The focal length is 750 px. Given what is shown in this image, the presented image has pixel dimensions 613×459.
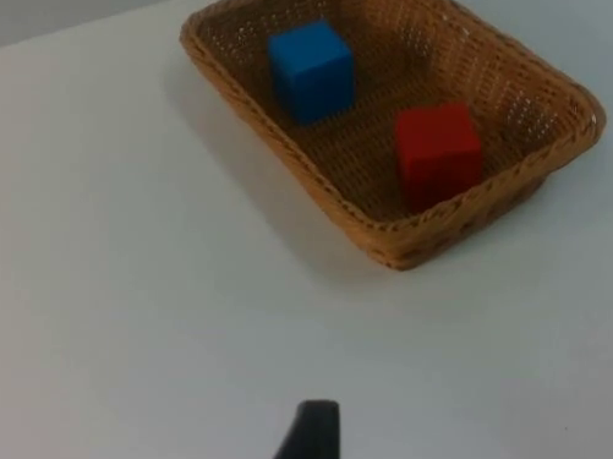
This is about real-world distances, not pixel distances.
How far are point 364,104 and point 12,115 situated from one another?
0.29 meters

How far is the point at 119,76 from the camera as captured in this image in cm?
66.5

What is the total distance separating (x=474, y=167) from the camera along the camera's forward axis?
0.48m

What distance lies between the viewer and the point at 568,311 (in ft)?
1.52

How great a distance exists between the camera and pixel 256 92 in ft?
2.03

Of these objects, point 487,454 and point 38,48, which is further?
point 38,48

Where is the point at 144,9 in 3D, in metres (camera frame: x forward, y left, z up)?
(0.733, 0.154, 0.211)

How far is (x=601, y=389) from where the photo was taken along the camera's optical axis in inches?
16.85

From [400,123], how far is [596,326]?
179mm

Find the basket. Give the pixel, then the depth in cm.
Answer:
(301, 163), 48.3 cm

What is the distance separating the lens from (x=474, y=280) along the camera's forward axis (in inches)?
19.16

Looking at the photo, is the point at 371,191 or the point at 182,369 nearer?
the point at 182,369

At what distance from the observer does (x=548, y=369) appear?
17.30 inches

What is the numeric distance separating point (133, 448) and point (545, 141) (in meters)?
0.34

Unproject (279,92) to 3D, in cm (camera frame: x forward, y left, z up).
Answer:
(59.6, 2.1, 10.8)

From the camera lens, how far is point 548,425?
416 mm

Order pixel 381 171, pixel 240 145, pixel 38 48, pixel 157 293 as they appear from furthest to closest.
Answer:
pixel 38 48
pixel 240 145
pixel 381 171
pixel 157 293

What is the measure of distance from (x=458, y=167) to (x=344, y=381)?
0.16 m
